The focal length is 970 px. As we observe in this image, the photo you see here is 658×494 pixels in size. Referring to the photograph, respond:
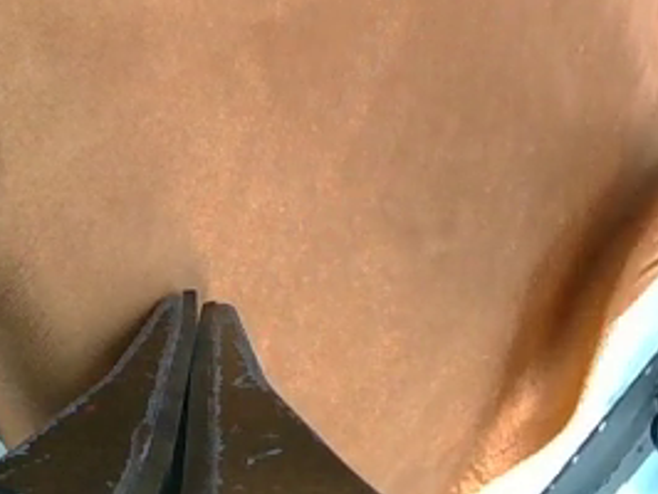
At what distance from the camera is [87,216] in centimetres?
11.9

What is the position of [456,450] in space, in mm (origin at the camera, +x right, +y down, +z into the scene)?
(35, 56, 275)

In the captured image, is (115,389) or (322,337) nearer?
(115,389)

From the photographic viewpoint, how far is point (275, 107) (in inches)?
5.64

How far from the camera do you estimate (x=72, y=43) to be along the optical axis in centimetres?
10.5

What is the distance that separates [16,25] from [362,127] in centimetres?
7.7

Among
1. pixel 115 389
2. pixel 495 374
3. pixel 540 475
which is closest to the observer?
pixel 115 389

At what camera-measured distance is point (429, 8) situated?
16.3 cm

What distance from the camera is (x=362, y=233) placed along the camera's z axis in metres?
0.181

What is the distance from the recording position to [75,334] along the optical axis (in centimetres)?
12.6

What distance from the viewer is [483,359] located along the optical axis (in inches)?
10.24

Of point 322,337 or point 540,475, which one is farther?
point 540,475

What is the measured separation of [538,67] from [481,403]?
106 mm

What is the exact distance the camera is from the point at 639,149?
273 millimetres

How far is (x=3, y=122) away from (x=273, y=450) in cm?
4.6

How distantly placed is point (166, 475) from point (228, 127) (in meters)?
0.065

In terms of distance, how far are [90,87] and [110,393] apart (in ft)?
0.118

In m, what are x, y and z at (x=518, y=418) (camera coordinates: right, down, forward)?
(0.056, 0.051, 0.296)

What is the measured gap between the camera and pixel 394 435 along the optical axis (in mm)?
238

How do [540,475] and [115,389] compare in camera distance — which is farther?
[540,475]

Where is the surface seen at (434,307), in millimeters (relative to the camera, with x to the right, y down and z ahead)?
(23, 13, 221)

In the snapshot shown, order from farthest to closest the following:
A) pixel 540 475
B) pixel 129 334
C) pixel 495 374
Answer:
pixel 540 475 → pixel 495 374 → pixel 129 334

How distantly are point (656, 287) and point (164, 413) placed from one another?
0.332 metres
